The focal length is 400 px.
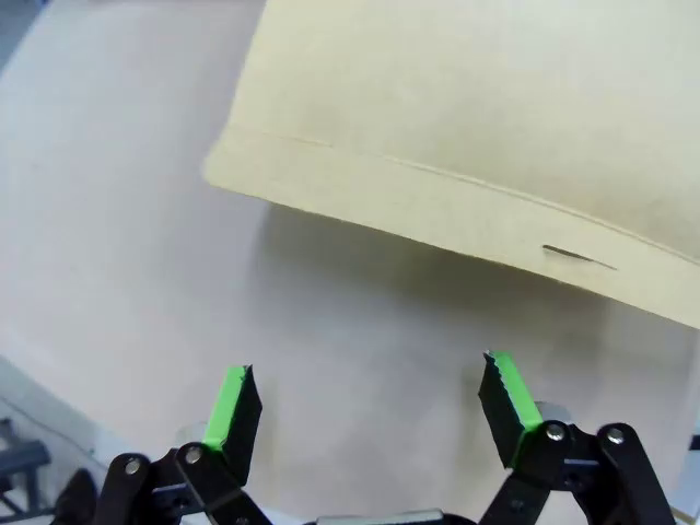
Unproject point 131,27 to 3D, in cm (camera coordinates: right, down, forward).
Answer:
(-16.7, -18.4, 23.1)

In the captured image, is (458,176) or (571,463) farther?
(458,176)

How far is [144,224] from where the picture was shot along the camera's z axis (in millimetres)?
203

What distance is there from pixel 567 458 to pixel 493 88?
112 mm

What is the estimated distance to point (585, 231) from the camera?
107 millimetres

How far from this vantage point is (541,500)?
67 millimetres

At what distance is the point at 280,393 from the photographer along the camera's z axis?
0.184 meters

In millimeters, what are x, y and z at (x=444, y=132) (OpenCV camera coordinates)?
(30, -42, 116)

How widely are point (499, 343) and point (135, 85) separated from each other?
0.892ft

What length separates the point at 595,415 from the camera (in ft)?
0.561

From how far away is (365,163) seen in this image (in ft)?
0.396

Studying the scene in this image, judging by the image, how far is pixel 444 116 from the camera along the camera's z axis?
0.116 metres

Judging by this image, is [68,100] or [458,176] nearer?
[458,176]

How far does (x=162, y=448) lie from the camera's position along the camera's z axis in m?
0.184

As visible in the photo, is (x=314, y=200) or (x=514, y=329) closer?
(x=314, y=200)

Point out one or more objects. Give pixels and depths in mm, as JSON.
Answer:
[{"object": "cardboard panel", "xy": [492, 111], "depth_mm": 113}]

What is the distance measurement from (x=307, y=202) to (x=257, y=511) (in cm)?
8.5
